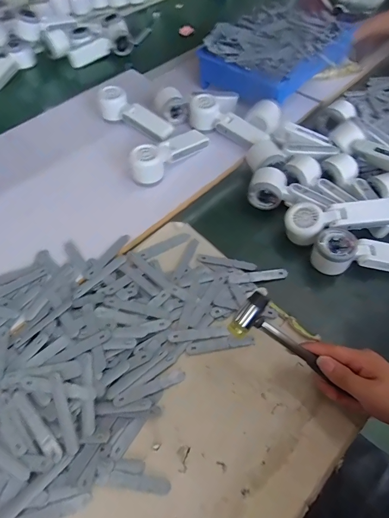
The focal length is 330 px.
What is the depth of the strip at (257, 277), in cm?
51.7
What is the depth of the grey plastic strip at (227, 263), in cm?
52.9
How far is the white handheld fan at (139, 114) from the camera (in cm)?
65.9
